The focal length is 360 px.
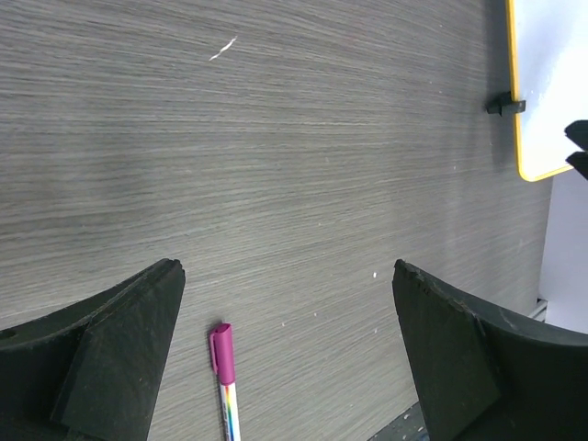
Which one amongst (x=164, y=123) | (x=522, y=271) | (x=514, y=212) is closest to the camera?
(x=164, y=123)

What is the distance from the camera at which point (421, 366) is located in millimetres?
117

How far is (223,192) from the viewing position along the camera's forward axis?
0.235 m

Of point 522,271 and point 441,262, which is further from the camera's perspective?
point 522,271

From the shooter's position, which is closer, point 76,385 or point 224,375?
point 76,385

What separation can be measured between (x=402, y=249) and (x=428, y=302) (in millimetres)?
276

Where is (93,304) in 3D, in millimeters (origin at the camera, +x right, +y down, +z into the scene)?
(-53, 21, 93)

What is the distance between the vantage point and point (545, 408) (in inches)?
2.48

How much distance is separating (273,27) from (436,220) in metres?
0.277

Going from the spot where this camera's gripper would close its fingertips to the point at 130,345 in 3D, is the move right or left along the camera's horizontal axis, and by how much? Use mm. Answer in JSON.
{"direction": "left", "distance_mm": 42}

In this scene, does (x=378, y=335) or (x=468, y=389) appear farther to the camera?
(x=378, y=335)

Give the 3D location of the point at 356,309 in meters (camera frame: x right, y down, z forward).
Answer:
(0.058, 0.082, 0.341)

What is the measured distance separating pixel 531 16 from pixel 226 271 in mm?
453

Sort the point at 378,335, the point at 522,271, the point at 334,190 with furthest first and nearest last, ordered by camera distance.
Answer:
the point at 522,271 → the point at 378,335 → the point at 334,190

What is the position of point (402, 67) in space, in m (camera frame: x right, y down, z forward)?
(0.100, -0.144, 0.333)

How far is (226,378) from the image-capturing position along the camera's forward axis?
0.247 m

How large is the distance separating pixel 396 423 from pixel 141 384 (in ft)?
1.327

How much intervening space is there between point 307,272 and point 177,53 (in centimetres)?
18.0

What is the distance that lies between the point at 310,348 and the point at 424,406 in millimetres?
204

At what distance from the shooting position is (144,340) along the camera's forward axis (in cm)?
10.8

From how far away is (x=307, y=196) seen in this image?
0.923 ft

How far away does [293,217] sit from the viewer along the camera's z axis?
276 mm

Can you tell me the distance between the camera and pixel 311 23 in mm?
260

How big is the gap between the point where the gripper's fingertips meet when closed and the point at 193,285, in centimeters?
10.5

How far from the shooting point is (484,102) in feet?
1.457

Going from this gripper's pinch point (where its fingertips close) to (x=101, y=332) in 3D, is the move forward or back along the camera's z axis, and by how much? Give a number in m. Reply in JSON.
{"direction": "back", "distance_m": 0.066}

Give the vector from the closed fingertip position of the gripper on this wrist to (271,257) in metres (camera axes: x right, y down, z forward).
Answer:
(-0.014, 0.008, 0.119)
